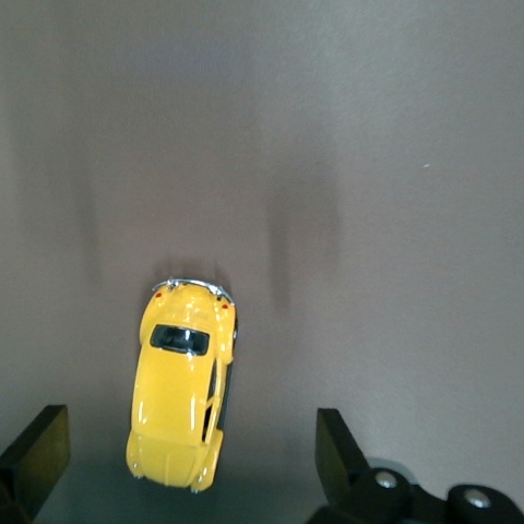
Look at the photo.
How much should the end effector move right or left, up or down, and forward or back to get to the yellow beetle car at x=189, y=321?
left 0.4 cm / up 3.2 cm / forward 2.5 cm

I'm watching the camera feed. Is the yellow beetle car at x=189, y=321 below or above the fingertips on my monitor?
above

